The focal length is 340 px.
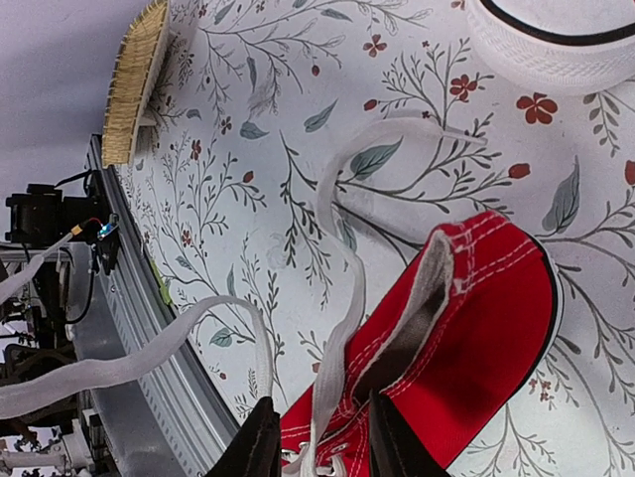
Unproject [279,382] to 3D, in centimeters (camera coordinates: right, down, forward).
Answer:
(-2.6, 9.5, 20.7)

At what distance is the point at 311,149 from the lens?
0.629ft

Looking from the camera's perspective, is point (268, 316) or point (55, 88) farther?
point (55, 88)

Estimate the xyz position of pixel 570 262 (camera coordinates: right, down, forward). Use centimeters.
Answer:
(9.9, 1.1, 10.8)

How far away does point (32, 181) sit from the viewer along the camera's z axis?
0.519 metres

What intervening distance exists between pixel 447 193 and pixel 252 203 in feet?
0.427

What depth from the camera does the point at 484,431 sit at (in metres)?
0.125

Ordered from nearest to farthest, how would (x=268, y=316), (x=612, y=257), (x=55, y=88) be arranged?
(x=612, y=257) → (x=268, y=316) → (x=55, y=88)

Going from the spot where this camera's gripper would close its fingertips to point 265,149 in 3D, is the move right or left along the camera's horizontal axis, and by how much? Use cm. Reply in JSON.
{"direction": "left", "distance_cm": 3.7}

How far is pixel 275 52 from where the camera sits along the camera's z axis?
21.3 centimetres

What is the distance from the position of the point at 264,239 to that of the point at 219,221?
5.2 cm

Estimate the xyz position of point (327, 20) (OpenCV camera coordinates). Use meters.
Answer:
(0.006, -0.136, 0.184)

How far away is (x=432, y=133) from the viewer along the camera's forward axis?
0.146 m

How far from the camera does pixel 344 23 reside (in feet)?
0.579

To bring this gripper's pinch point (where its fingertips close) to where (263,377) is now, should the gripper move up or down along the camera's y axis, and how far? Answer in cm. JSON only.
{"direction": "down", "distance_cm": 4.3}

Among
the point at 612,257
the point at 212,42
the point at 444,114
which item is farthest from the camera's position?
the point at 212,42

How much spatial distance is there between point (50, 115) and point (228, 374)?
1.947 ft

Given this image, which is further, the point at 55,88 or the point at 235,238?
the point at 55,88

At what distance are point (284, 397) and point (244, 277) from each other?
8.5cm

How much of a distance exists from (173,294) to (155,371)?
0.115 meters

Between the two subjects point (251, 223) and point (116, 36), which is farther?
point (116, 36)

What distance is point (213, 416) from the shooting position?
0.268 m

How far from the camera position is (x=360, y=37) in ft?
0.556

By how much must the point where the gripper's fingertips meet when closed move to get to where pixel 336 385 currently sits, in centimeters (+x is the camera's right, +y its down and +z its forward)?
(0.4, -0.5, 0.6)

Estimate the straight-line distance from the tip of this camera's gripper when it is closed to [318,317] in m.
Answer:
0.093

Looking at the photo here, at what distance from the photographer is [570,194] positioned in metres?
0.108

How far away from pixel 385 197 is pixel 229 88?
0.165 m
